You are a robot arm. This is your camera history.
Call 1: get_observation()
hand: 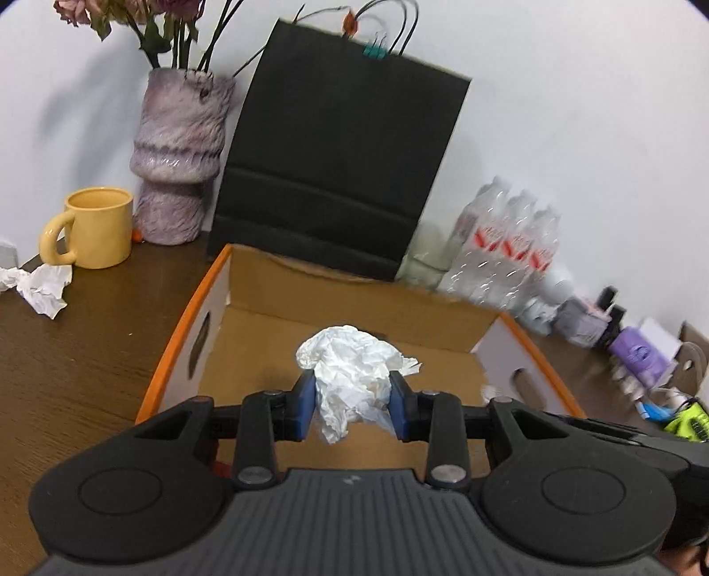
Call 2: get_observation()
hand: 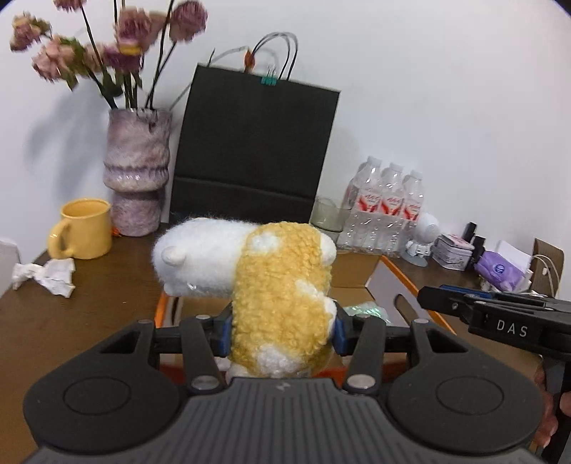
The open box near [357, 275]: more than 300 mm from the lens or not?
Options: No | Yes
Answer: Yes
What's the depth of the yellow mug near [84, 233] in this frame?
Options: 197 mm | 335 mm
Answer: 335 mm
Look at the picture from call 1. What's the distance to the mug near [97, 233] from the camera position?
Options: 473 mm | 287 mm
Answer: 287 mm
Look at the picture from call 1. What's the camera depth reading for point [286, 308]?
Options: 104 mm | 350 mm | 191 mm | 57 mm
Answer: 350 mm
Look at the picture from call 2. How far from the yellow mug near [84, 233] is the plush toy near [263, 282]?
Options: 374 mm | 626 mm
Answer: 374 mm
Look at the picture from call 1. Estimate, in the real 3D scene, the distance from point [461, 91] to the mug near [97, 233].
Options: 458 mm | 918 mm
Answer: 458 mm
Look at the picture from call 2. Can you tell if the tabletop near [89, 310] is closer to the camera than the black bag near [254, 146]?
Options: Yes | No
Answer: Yes
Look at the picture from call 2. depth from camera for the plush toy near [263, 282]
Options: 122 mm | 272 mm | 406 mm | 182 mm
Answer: 122 mm
